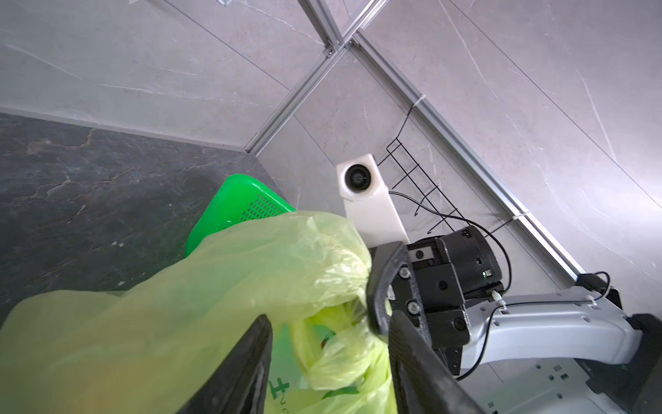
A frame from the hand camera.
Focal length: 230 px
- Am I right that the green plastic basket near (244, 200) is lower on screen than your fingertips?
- no
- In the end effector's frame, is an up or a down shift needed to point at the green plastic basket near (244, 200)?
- down
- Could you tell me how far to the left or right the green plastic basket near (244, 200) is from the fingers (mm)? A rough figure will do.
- left: 173 mm
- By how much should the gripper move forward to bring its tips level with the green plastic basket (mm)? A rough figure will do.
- 356 mm
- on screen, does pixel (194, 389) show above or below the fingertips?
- below
